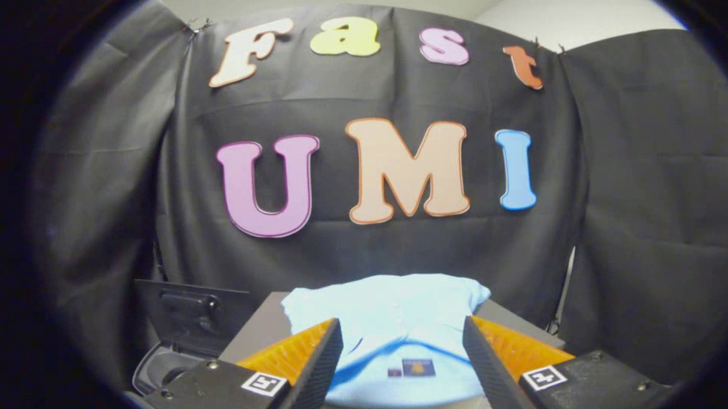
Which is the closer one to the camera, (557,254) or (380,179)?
(380,179)

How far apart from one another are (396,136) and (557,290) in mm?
922

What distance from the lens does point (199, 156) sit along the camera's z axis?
640mm

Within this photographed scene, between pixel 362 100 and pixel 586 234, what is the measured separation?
1.016 meters

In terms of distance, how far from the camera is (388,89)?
64.9 centimetres

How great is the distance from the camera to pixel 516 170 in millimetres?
691

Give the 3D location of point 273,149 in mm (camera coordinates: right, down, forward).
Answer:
(-249, -171, 637)

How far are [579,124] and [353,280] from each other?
1139mm

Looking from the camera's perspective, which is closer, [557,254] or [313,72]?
[313,72]

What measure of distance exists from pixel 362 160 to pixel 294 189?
200 millimetres

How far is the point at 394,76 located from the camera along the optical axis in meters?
0.655

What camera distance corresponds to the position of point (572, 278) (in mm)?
755

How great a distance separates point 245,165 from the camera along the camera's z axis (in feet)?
2.103

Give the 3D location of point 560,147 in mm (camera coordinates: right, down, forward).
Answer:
(723, -267, 707)

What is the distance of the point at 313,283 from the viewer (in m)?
0.664

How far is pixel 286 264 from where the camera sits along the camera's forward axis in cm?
66.2
